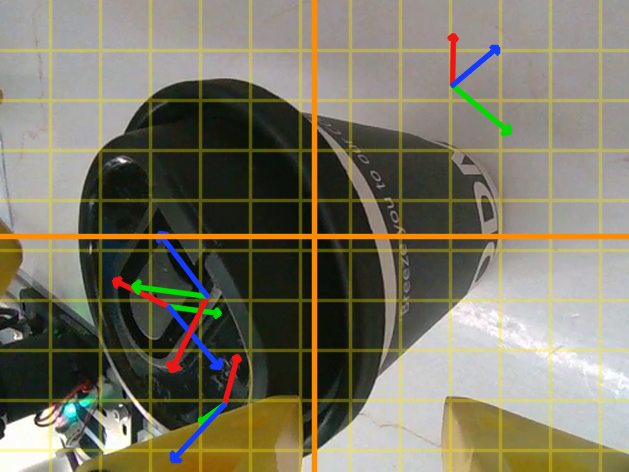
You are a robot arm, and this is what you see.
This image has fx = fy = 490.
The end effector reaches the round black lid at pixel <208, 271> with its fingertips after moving 3.0 cm to the left, 2.8 cm up and 0.8 cm forward.
